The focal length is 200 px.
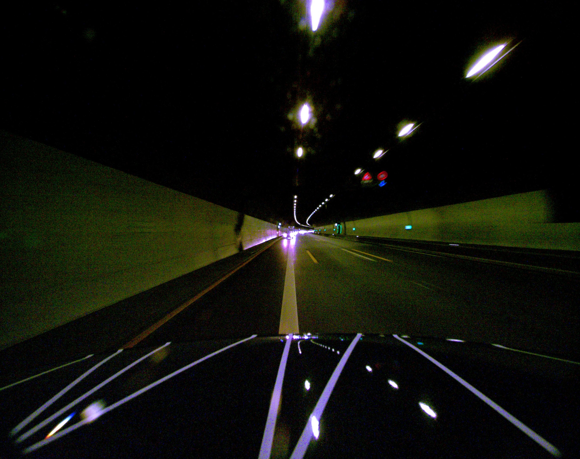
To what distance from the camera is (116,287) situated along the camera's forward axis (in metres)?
4.65

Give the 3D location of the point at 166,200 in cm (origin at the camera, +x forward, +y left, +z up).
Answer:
(658, 402, 101)

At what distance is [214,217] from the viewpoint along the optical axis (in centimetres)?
1079

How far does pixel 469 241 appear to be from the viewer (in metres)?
14.4

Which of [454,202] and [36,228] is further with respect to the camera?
[454,202]

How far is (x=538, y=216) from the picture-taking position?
10477 mm

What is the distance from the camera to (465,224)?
15.0m

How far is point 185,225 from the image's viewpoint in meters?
7.93

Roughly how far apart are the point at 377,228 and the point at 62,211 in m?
31.7

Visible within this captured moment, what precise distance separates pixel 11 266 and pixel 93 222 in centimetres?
145

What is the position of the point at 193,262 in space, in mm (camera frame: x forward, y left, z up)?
(8277, 3980, -1256)

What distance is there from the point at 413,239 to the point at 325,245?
9.17 m

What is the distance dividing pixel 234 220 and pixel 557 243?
684 inches

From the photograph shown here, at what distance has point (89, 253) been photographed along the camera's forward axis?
164 inches

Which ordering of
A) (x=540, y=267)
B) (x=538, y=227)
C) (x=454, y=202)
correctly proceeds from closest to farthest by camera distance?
(x=540, y=267) < (x=538, y=227) < (x=454, y=202)

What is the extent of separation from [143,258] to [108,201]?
180 centimetres

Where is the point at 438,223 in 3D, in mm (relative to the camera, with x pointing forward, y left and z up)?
(17786, -12823, 758)

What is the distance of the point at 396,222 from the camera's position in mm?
24840

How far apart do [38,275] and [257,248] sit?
1553 cm

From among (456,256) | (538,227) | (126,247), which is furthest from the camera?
(538,227)

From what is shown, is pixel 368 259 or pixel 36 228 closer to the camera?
pixel 36 228

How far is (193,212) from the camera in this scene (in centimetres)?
840

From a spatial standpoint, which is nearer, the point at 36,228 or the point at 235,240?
the point at 36,228
